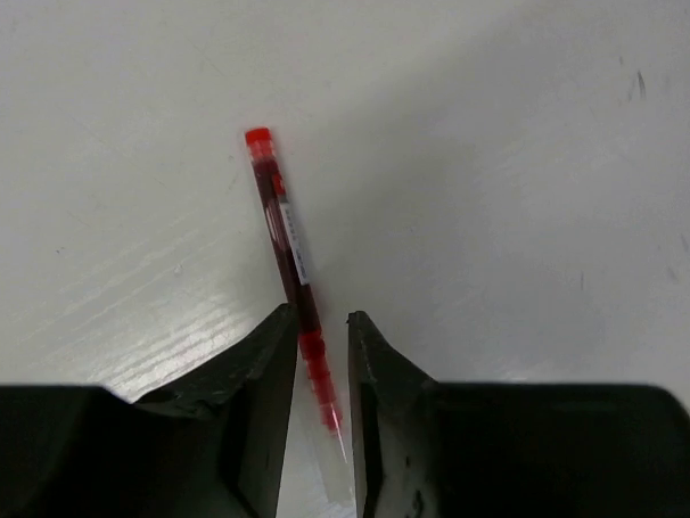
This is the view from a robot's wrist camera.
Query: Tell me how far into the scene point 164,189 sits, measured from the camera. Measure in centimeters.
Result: approx. 16 cm
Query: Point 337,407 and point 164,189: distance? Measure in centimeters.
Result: approx. 10 cm
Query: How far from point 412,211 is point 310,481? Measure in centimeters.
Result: approx. 11 cm
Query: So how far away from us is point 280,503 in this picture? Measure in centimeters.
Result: approx. 17 cm
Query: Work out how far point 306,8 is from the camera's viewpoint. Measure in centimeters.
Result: approx. 17 cm
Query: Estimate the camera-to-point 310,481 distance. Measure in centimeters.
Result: approx. 17 cm
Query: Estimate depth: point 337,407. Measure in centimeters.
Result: approx. 17 cm
